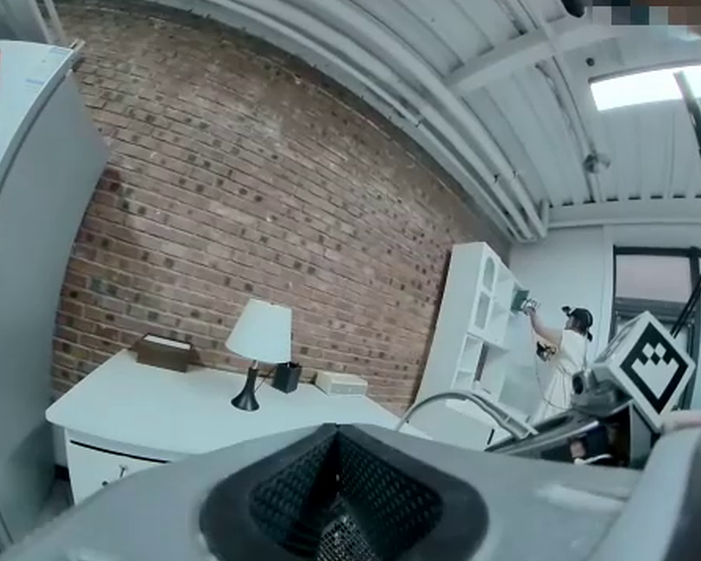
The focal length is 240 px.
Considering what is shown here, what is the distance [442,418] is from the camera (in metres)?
1.351

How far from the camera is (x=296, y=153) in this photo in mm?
1159

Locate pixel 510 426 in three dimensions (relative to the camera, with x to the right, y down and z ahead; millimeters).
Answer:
(141, 122, 161)

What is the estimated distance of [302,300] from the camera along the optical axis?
1180 millimetres

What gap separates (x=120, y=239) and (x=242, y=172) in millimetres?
614

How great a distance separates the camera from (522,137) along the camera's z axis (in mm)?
1636

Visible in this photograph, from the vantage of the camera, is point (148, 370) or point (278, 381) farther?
point (278, 381)

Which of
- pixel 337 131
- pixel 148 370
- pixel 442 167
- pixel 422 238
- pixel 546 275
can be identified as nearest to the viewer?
pixel 148 370

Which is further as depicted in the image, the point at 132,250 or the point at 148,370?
the point at 132,250

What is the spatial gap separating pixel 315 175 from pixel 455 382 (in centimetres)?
159.6

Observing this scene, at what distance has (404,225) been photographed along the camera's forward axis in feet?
5.230

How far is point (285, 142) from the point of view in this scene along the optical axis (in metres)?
1.126

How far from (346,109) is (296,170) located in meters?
0.597

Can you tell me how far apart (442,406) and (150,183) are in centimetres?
202.1

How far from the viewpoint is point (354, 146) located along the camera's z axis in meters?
1.365

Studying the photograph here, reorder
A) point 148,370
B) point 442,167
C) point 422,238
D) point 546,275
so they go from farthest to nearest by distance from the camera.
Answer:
point 546,275 > point 442,167 > point 422,238 > point 148,370

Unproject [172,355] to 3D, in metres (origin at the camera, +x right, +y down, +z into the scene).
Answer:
(-0.680, 0.275, 0.732)

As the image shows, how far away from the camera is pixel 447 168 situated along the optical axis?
1.887 m

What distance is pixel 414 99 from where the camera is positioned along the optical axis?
130.5 centimetres

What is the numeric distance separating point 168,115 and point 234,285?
867 mm

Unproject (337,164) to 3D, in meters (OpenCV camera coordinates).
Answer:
(-0.070, -0.666, 1.298)

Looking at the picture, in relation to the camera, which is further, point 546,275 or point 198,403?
point 546,275

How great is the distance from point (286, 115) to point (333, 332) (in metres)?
1.214
